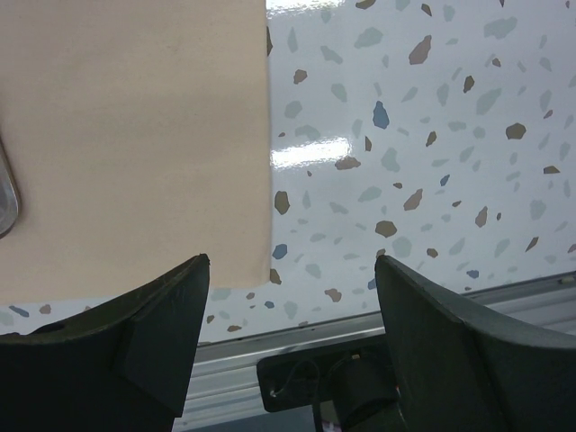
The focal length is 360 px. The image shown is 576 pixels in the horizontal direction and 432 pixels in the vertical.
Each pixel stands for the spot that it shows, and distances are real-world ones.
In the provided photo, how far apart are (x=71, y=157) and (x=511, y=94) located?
34.0 cm

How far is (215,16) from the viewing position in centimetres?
22.7

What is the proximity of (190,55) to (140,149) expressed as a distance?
2.93 inches

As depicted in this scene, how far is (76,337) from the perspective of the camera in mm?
63

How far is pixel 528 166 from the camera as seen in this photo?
314mm

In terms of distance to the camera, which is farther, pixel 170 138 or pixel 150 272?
pixel 150 272

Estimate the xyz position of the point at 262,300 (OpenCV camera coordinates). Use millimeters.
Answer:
(-30, 73, 328)

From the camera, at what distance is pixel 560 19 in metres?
0.265

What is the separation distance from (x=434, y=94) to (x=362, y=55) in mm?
67

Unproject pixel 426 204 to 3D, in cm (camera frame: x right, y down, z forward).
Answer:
(11.6, -1.5, 31.4)

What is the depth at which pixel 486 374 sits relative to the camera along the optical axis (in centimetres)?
6.3

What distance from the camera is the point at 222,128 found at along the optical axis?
25.7 centimetres

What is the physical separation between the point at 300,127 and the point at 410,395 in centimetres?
20.6

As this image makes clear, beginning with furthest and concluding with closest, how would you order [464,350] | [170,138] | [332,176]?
[332,176], [170,138], [464,350]

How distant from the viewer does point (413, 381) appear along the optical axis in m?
0.102

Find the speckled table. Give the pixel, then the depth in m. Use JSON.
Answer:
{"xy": [432, 135], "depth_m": 0.287}

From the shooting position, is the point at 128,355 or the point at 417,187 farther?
the point at 417,187

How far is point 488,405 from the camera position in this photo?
0.065m
